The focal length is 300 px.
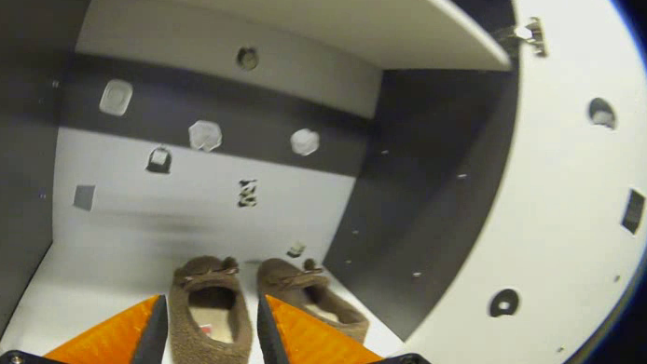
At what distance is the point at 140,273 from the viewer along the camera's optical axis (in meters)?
0.34

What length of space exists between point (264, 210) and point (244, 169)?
8.6 centimetres

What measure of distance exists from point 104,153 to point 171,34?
0.20 m

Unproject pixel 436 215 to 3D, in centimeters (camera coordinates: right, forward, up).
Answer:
(15.9, 39.1, -5.1)

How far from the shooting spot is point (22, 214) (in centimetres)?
18.5

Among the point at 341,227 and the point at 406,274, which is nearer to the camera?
the point at 406,274

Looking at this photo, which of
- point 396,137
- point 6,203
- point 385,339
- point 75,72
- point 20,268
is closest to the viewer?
point 6,203

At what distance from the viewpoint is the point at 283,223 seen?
49.5 cm

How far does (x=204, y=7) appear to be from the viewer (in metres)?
0.31

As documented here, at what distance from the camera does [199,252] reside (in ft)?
1.42

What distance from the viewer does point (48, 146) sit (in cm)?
24.1

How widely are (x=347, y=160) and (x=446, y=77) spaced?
0.23 m

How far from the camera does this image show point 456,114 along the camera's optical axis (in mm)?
383

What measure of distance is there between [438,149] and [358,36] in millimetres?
204

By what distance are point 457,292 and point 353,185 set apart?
11.28 inches

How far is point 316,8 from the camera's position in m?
0.30

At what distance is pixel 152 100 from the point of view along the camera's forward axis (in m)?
0.32

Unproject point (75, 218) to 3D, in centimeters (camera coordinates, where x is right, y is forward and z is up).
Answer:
(-34.1, 30.9, -6.5)

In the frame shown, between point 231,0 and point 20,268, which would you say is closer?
point 20,268

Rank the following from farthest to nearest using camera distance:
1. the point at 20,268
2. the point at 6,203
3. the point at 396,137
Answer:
the point at 396,137, the point at 20,268, the point at 6,203

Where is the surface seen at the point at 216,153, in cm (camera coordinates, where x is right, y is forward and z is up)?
(-14.7, 39.3, 4.6)

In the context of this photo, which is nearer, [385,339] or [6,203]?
[6,203]

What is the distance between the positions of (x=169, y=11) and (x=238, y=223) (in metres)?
0.37
